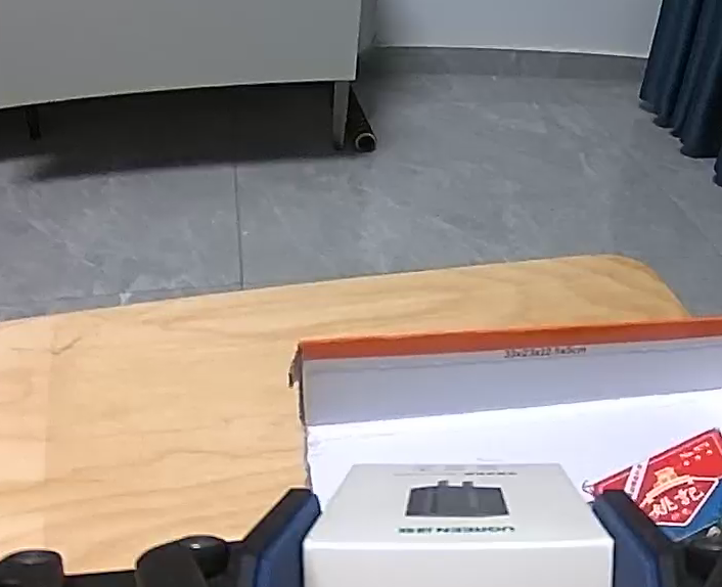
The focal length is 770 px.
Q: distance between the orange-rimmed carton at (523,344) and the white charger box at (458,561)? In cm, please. approximately 22.6 centimeters
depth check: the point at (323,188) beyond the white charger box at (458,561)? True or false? true
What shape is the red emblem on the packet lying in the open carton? The red emblem is diamond-shaped.
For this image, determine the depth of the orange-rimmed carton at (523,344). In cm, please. approximately 33.2 centimeters
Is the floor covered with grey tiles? Yes, the floor has grey tiles.
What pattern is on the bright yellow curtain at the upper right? The curtain is dark blue, not yellow.
